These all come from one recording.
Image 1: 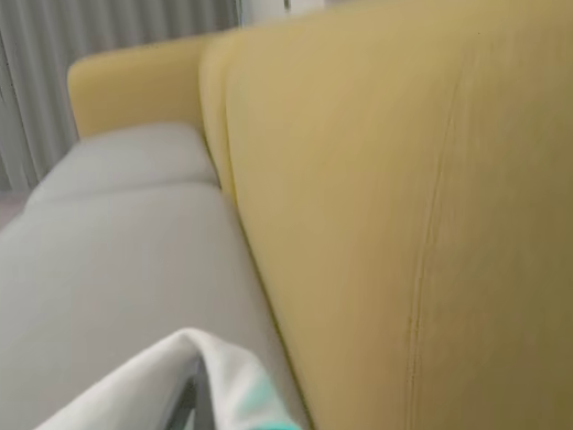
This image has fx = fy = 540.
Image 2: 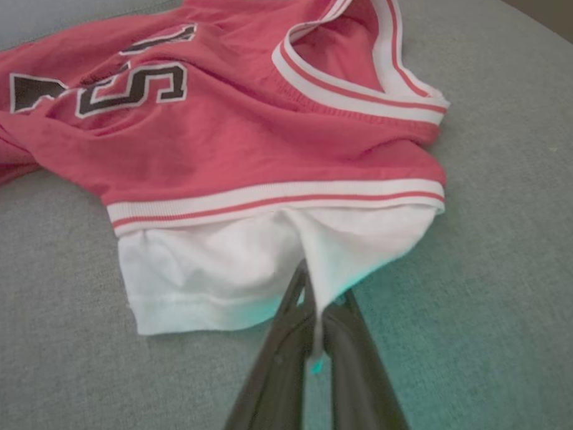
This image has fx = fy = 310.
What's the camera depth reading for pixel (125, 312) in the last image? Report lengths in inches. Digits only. 5.7
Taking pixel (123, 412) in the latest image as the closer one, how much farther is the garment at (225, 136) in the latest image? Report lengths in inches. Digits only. 2.4
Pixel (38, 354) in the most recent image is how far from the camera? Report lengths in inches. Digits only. 5.5
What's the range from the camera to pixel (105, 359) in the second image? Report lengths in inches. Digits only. 5.3
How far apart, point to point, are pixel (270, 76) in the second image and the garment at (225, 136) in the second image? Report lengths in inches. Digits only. 1.9
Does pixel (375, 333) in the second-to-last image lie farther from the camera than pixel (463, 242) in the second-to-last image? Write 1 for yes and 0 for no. 1
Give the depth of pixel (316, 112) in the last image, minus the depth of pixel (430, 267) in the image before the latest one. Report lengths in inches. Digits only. -5.0
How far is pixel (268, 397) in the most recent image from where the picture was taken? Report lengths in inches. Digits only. 2.3
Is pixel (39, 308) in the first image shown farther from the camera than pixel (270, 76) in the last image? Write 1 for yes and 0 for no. 1
